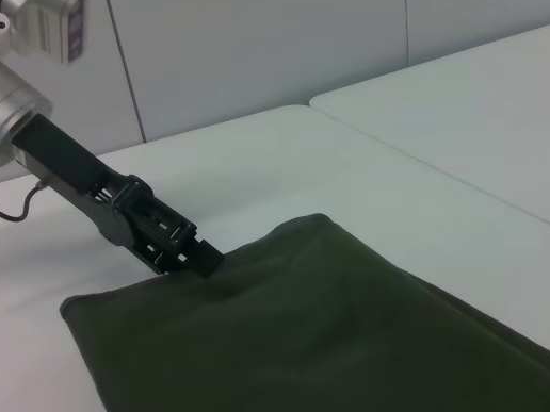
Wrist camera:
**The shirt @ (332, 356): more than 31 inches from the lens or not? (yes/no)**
No.

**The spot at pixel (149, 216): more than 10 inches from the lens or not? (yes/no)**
Yes.

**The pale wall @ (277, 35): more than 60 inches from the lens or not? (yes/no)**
No.

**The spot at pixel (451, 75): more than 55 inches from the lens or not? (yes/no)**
No.

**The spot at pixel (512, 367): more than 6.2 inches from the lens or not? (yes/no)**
Yes.

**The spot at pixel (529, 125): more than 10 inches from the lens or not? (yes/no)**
Yes.

